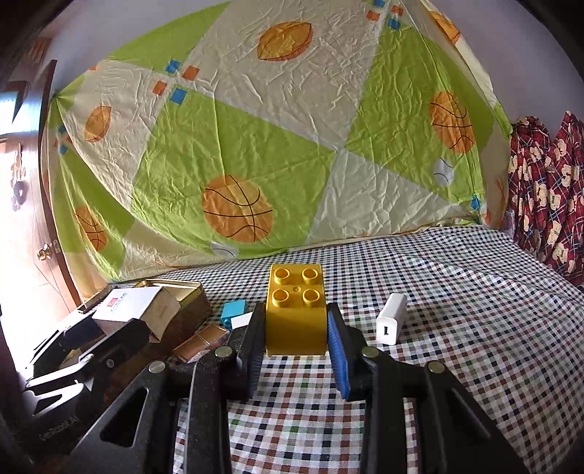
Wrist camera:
nearer to lens (the spot at (208, 360) / the spot at (443, 91)): the spot at (208, 360)
the spot at (210, 138) ↔ the spot at (208, 360) distance: 47.3 cm
the spot at (256, 154) depth from viewpoint: 43.1 cm
more remote of the spot at (194, 271) and the spot at (210, 138): the spot at (194, 271)
the spot at (436, 155) depth (from camera): 40.7 cm
